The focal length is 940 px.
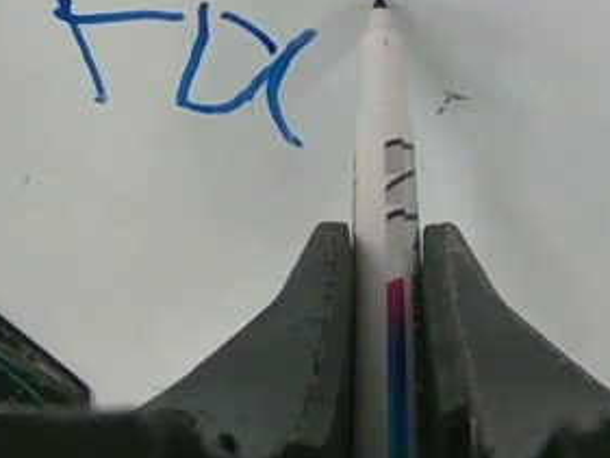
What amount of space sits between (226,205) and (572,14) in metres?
0.098

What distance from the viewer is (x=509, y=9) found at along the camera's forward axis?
0.174 metres

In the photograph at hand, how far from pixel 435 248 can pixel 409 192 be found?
0.042ft

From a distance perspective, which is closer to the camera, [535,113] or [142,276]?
[535,113]

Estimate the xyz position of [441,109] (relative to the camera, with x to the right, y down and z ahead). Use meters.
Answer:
(0.029, -0.025, 0.193)

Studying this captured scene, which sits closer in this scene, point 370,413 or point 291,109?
point 370,413

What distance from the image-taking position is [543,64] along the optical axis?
0.587 ft

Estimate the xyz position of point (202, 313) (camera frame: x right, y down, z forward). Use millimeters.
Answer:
(-27, 22, 260)

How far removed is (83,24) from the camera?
0.685 feet

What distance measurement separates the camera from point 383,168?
0.141 m

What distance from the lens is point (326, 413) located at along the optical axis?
8.1 cm

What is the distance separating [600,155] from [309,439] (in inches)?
5.26

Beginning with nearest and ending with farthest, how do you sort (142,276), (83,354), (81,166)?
(81,166), (142,276), (83,354)

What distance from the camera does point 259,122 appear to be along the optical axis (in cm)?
21.1

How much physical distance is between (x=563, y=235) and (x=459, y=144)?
3.2 centimetres

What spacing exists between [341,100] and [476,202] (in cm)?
3.8

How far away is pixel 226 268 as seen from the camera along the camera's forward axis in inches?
9.66

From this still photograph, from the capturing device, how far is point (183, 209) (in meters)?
0.236

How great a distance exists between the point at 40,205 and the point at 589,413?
0.650ft

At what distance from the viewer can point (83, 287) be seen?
0.268 metres

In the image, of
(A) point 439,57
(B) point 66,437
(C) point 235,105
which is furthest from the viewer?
(C) point 235,105

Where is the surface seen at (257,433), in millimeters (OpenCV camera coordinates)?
(-3, 15, 73)

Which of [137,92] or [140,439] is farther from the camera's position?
[137,92]
